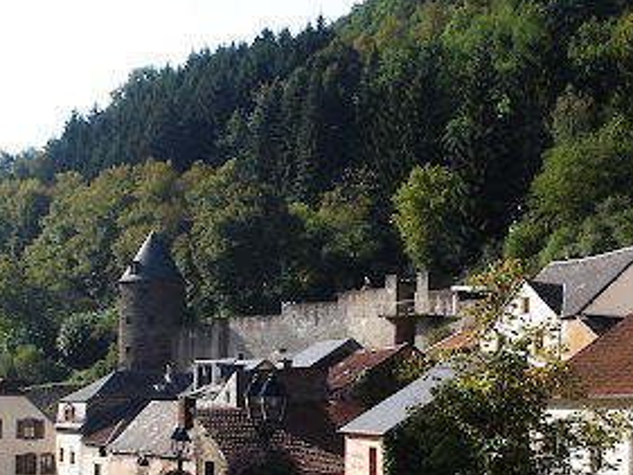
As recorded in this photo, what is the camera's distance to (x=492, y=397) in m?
23.3

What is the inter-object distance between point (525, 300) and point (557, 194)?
29.3 metres

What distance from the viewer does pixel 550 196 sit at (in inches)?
3149

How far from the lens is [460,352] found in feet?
83.1

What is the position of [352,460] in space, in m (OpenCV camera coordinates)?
(1.30, 8.02, 46.87)

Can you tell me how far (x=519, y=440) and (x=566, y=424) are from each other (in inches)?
50.7

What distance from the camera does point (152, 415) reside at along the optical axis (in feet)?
208

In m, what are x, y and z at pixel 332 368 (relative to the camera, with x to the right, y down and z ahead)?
(0.77, 6.36, 63.71)

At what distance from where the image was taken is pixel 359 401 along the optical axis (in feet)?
176

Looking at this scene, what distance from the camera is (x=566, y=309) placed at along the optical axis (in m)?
50.9

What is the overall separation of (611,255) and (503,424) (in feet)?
106

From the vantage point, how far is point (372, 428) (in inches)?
1744

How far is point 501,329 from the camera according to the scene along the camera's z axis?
86.3 ft

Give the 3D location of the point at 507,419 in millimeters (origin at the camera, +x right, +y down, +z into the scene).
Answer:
(3405, 3244, 23235)

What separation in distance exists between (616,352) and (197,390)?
42.0 metres

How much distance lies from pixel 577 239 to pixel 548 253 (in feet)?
5.99

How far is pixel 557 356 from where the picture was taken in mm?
26057
